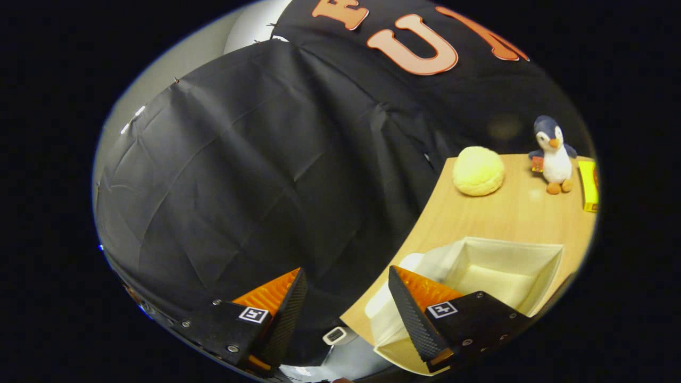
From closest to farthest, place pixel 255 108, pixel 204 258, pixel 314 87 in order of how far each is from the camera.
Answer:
1. pixel 204 258
2. pixel 255 108
3. pixel 314 87

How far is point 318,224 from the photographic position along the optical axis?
2.458 feet

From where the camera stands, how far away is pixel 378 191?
3.250 ft

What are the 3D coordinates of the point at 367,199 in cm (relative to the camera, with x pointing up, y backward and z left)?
(-0.3, -89.9, -11.2)

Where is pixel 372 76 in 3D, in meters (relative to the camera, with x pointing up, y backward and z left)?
(0.736, -0.695, -0.139)

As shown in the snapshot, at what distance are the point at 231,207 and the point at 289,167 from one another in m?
0.305

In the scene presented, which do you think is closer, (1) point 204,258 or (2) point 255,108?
(1) point 204,258

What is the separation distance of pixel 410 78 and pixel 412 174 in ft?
2.083

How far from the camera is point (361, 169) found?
0.912 metres

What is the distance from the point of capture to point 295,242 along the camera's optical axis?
69.1 cm

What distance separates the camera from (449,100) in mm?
552

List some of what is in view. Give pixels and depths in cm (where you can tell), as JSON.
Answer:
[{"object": "box", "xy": [505, 266]}, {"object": "ball", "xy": [478, 171], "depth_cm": 39.0}]

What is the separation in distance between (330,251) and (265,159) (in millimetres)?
547

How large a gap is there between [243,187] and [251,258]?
12.89 inches

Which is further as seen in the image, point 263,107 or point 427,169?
point 427,169

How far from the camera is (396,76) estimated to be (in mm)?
624

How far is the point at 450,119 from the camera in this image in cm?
66.5

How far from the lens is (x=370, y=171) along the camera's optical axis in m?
0.945
